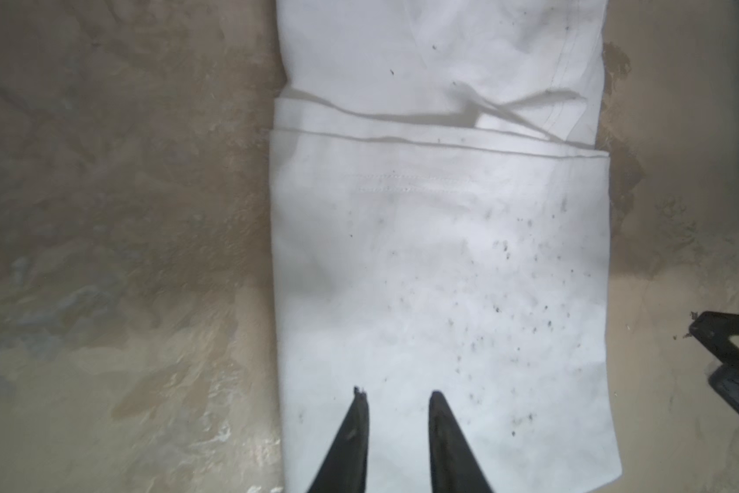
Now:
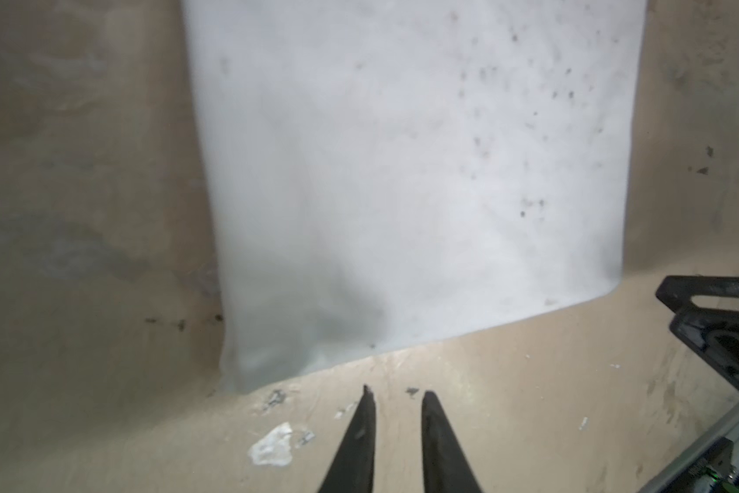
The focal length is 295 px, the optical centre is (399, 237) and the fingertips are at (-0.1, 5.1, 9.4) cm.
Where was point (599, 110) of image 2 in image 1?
[577, 330]
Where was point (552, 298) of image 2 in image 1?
out of view
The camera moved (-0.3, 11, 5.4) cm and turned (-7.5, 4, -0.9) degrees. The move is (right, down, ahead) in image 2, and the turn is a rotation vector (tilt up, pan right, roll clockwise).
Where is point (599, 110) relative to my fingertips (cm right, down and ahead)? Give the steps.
Same point in image 1: (577, 330)
Lens distortion: small, but non-square pixels can throw off triangulation
Depth by eye ≈ 16.4 cm
Right of the camera ≈ 11.2 cm
Down from the camera ≈ -6.6 cm
Offset = (right, down, depth) − fingertips = (11.2, -6.6, 16.4) − (-0.1, 5.1, 9.4) = (11.3, -11.7, 7.0) cm
Is that point where the fingertips would close? no
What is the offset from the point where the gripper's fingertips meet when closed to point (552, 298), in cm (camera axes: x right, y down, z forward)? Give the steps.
Same point in image 1: out of view, so can't triangulate
Depth by eye ≈ 17.7 cm
Right of the camera ≈ 9.2 cm
Down from the camera ≈ 3.5 cm
Offset = (right, down, depth) − fingertips = (9.2, 3.5, 17.7) − (-0.1, 5.1, 9.4) = (9.3, -1.6, 8.3) cm
Is that point where the fingertips would close? no
